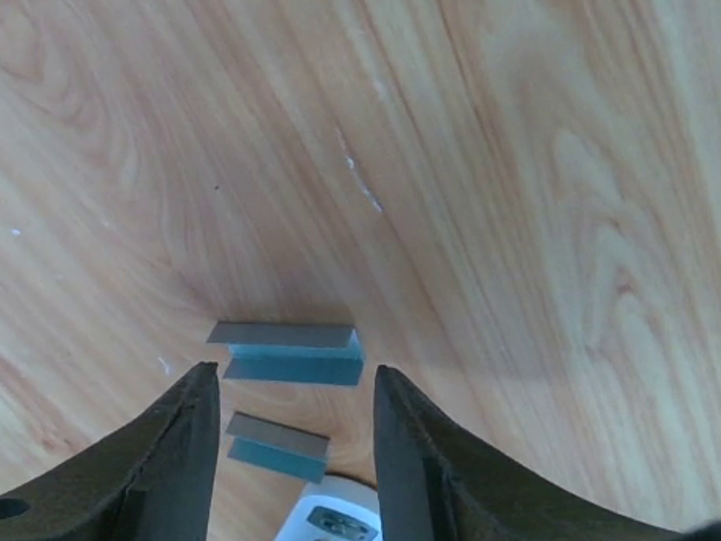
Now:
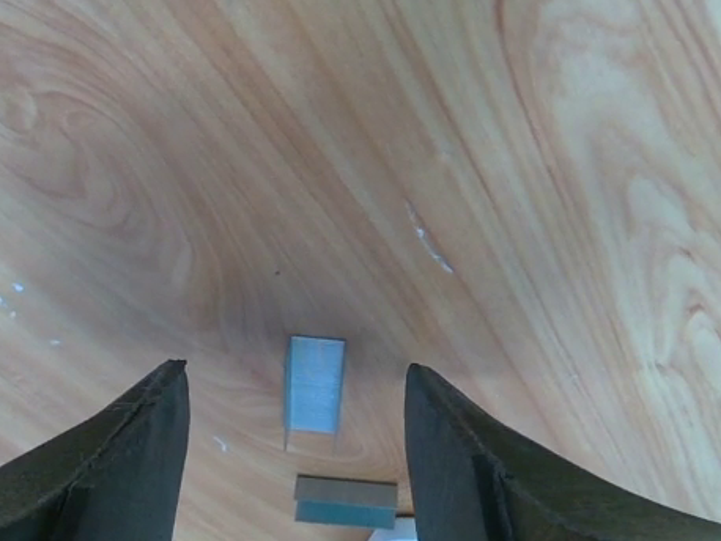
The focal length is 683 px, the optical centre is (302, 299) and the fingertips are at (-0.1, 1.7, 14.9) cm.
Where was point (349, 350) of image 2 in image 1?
[284, 284]
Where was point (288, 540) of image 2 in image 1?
[225, 480]
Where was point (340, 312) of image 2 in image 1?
[275, 240]
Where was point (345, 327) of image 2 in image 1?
[280, 258]
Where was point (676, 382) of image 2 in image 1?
[605, 371]
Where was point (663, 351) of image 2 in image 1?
[592, 333]
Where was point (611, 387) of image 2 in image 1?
[539, 365]
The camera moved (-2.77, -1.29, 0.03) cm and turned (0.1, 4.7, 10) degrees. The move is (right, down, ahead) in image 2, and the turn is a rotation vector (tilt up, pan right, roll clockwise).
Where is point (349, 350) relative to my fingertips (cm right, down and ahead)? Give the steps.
In image 1: (284, 284)
Lens distortion: small
With the camera's turn undone = (284, 284) rotated by (-0.1, -4.7, -10) degrees = (226, 293)
Disparity in x = 226 − 349 = -123 px
Pixels from centre = 226 − 302 = -76 px
Depth = (focal length × move right − pixels from centre × move ahead) ÷ disparity = (683 × (-2.77) − (-76) × 0.03) ÷ (-123) = (-1891.91 − (-2.28)) ÷ (-123) = -1889.63 ÷ (-123) = 15.4 cm
Right of the camera = (x − centre x) × depth ÷ focal length = (349 − 302) × 15.4 ÷ 683 = 1.1 cm
Down from the camera = (y − centre y) × depth ÷ focal length = (350 − 299) × 15.4 ÷ 683 = 1.1 cm
From the fingertips = (right, down, depth) − fingertips = (1.1, 1.1, 15.4) − (-0.1, 1.7, 14.9) = (1.2, -0.6, 0.5) cm
Between the fingers? maybe
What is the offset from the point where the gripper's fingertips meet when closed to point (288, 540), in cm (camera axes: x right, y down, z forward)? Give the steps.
In image 1: (225, 480)
Lens distortion: small
With the camera's turn undone = (225, 480) rotated by (-0.1, -4.7, -10) degrees = (201, 499)
Disparity in x = 201 − 288 = -87 px
Pixels from centre = 201 − 302 = -101 px
Depth = (focal length × move right − pixels from centre × move ahead) ÷ disparity = (683 × (-2.77) − (-101) × 0.03) ÷ (-87) = (-1891.91 − (-3.03)) ÷ (-87) = -1888.88 ÷ (-87) = 21.7 cm
Right of the camera = (x − centre x) × depth ÷ focal length = (288 − 302) × 21.7 ÷ 683 = -0.4 cm
Down from the camera = (y − centre y) × depth ÷ focal length = (540 − 299) × 21.7 ÷ 683 = 7.7 cm
From the fingertips = (right, down, depth) − fingertips = (-0.4, 7.7, 21.7) − (-0.1, 1.7, 14.9) = (-0.3, 6.0, 6.8) cm
Between the fingers? no
